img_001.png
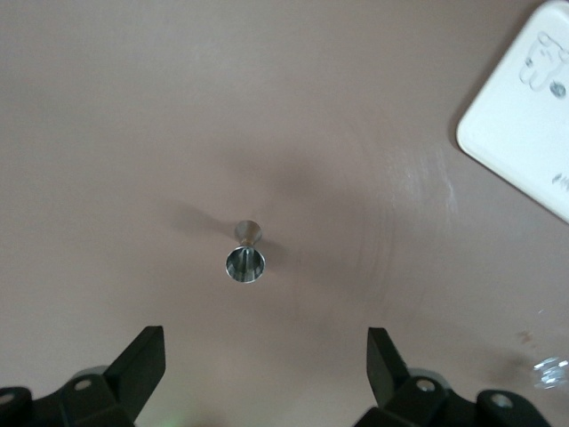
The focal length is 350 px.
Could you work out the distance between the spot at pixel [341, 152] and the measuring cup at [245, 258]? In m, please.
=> The estimated distance from the measuring cup at [245, 258] to the spot at pixel [341, 152] is 0.207m.
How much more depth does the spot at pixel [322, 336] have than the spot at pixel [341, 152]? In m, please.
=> Along the optical axis, the spot at pixel [322, 336] is offset behind the spot at pixel [341, 152] by 0.091m.
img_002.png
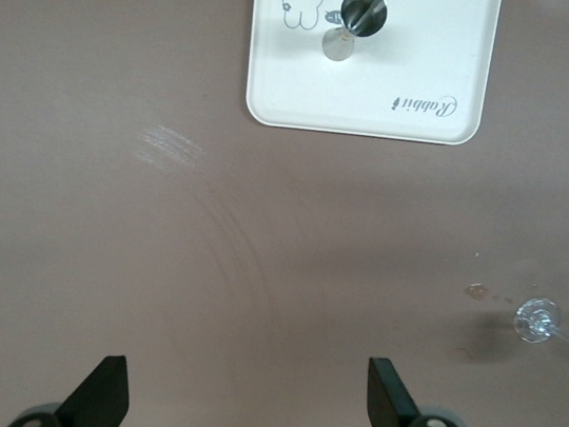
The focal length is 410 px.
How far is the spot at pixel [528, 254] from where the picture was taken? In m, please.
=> The camera is separated from the spot at pixel [528, 254] by 0.593m.
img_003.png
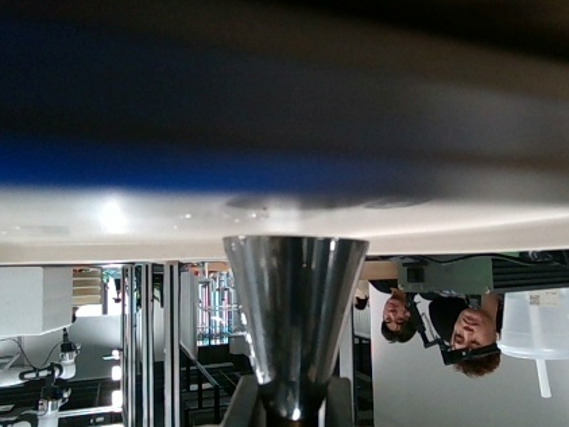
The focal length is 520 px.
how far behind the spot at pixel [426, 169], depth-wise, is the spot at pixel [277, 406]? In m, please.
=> Along the optical axis, the spot at pixel [277, 406] lies beyond the spot at pixel [426, 169] by 0.062m.
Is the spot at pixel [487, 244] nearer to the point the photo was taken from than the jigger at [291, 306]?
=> No.
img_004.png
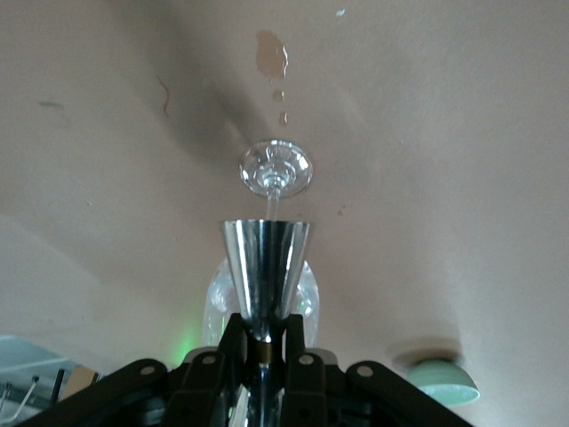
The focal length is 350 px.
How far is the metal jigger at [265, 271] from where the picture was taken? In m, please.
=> Measured from the camera, the metal jigger at [265, 271] is 0.128m away.
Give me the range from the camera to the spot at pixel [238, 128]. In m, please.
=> Looking through the camera, the spot at pixel [238, 128] is about 0.299m away.
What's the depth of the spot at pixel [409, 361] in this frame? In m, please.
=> The spot at pixel [409, 361] is at a depth of 0.664m.
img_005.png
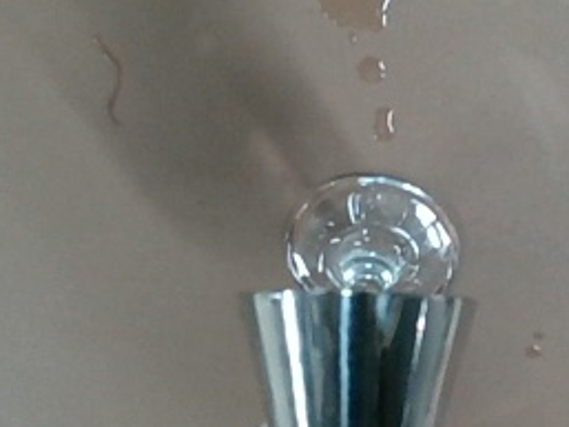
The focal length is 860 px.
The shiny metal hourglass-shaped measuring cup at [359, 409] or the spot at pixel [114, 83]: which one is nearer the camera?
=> From the camera's viewpoint, the closer of the shiny metal hourglass-shaped measuring cup at [359, 409] and the spot at pixel [114, 83] is the shiny metal hourglass-shaped measuring cup at [359, 409].
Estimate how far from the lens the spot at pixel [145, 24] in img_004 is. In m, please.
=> The camera depth at the spot at pixel [145, 24] in img_004 is 0.240m.
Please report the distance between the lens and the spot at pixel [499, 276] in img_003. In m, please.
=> The image puts the spot at pixel [499, 276] in img_003 at a depth of 0.432m.
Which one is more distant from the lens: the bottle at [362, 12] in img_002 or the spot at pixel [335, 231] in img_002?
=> Between the bottle at [362, 12] in img_002 and the spot at pixel [335, 231] in img_002, the greater distance from the camera belongs to the spot at pixel [335, 231] in img_002.
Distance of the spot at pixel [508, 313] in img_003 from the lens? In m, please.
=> The spot at pixel [508, 313] in img_003 sits 0.734m from the camera.
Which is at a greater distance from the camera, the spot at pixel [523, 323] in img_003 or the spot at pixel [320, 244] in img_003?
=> Of the spot at pixel [523, 323] in img_003 and the spot at pixel [320, 244] in img_003, the more distant from the viewpoint is the spot at pixel [523, 323] in img_003.
